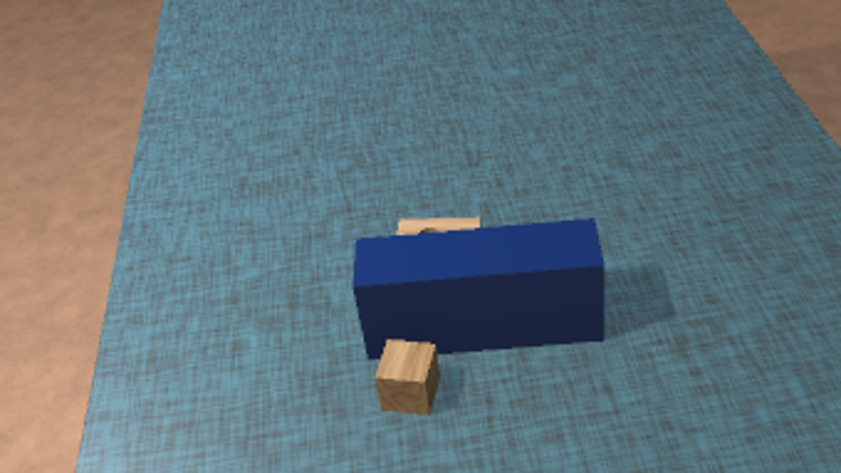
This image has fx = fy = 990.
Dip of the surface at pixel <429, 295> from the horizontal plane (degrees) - 90°
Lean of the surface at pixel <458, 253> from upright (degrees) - 90°
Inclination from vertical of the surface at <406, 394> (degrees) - 0°
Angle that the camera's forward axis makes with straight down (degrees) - 49°
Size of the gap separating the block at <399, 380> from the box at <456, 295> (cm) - 1.7 cm
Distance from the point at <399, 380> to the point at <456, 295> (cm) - 9.0 cm
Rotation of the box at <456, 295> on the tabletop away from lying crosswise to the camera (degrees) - 0°
